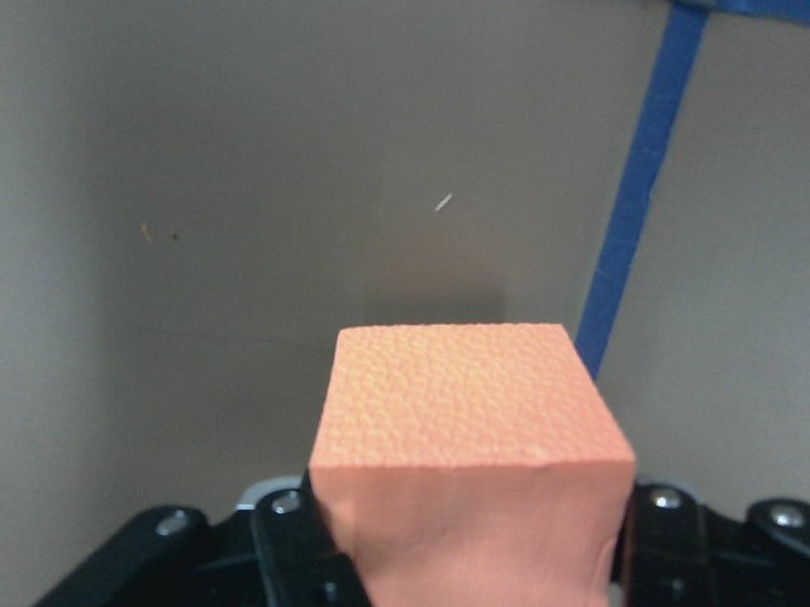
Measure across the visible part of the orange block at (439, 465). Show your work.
Physical size ~ 6.2 cm
Opposite edges: (310, 465), (633, 465)
Size in the image = 633 - 310 = 323 px
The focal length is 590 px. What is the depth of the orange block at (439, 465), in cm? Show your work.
Depth = focal length * physical size / size in the image = 590 * 6.2 / 323 = 11.3 cm
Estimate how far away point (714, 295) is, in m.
0.171
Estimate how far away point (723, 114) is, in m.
0.153
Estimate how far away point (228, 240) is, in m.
0.162
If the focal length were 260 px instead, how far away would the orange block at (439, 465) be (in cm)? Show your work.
Depth = focal length * physical size / size in the image = 260 * 6.2 / 323 = 5.0 cm
